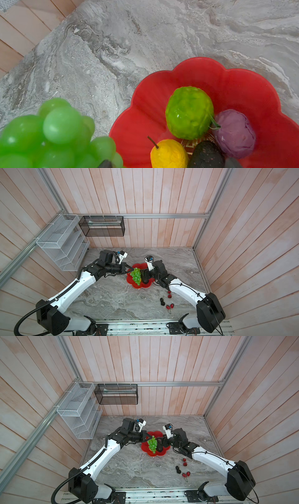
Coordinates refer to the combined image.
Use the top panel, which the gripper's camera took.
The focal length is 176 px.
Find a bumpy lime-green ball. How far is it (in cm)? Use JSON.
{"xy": [189, 113], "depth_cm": 22.9}
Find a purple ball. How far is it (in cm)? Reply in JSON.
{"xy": [236, 133], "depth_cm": 21.4}
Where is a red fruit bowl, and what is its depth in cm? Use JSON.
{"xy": [281, 158], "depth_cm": 21.1}
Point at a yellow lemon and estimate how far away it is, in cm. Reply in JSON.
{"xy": [169, 161], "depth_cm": 22.3}
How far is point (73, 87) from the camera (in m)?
0.408
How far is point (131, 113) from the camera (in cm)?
28.0
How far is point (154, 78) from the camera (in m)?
0.302
